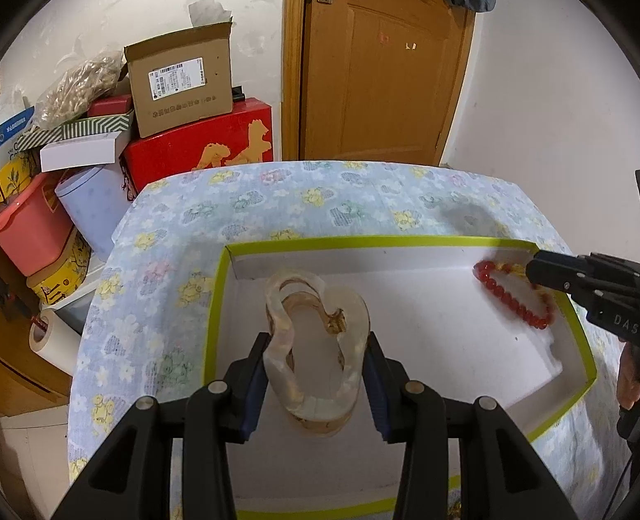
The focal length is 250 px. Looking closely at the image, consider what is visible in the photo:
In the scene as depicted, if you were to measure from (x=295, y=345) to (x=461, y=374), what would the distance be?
0.361 ft

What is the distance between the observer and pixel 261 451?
0.324 ft

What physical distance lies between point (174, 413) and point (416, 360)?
135mm

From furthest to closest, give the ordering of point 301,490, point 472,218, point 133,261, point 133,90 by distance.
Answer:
point 133,90 → point 472,218 → point 133,261 → point 301,490

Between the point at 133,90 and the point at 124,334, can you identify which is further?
the point at 133,90

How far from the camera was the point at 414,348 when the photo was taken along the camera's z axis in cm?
14.6

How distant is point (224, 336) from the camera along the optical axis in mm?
132

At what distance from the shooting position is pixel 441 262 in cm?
18.6

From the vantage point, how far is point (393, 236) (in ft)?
0.553

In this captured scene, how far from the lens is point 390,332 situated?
0.503 ft

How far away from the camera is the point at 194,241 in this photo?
0.198 meters

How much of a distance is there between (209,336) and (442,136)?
1.414m

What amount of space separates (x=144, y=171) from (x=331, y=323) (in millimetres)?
626

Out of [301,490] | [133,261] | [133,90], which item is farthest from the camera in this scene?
[133,90]

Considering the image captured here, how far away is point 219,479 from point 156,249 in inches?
7.95

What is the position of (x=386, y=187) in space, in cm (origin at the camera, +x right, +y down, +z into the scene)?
(7.4, -8.1, 27.1)

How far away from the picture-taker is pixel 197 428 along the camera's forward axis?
0.178 feet

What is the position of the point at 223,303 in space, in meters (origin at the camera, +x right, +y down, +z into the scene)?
(-0.054, 0.024, 0.135)

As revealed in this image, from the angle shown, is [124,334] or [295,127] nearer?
[124,334]

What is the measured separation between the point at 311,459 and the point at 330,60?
0.914 metres

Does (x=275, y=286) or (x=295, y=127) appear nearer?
(x=275, y=286)

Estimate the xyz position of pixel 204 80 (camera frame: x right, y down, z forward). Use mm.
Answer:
(-266, -426, 436)

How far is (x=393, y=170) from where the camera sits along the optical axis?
302mm
